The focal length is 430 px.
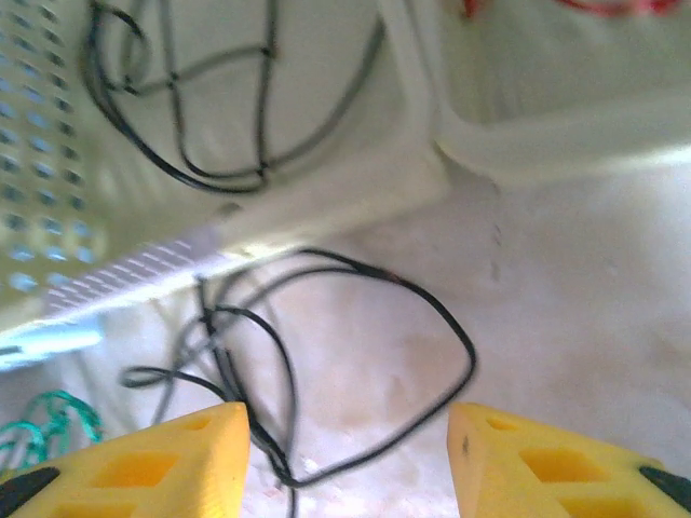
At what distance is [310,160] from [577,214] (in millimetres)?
114

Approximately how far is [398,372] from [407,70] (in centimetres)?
12.4

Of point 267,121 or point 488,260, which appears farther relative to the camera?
point 267,121

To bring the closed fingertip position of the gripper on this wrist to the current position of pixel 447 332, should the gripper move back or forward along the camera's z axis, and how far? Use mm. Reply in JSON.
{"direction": "forward", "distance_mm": 80}

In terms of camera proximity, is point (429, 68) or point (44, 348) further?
point (44, 348)

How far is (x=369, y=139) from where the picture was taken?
187 mm

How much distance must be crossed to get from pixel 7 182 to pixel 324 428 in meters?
0.19

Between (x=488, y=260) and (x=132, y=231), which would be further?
(x=132, y=231)

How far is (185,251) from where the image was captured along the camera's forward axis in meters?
0.12

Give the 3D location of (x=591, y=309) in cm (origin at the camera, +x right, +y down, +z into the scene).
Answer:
(8.9, 1.7, 15.3)

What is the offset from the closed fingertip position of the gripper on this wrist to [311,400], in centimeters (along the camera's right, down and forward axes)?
(-1.6, 2.8, 10.3)

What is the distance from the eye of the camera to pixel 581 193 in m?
0.16

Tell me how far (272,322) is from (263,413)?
0.147ft

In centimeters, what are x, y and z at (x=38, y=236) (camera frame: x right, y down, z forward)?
(-15.3, -1.3, 20.9)

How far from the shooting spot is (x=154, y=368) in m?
0.23

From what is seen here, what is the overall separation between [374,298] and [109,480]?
13.2cm

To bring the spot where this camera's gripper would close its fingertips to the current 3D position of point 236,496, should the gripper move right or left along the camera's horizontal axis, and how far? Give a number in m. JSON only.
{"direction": "left", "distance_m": 0.023}

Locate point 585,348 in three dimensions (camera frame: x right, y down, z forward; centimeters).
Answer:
(8.8, 3.1, 15.4)

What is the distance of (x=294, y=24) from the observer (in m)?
0.20

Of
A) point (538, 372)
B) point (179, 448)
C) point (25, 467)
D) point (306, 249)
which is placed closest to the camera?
point (179, 448)

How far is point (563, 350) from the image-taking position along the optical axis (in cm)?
15.6

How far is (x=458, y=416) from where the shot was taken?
86 mm

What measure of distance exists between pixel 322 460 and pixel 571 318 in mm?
122

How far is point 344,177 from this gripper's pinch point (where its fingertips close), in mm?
56

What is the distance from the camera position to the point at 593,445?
71 mm

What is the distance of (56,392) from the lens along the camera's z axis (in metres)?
0.26

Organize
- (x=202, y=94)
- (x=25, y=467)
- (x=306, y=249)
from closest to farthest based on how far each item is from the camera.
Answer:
1. (x=306, y=249)
2. (x=202, y=94)
3. (x=25, y=467)
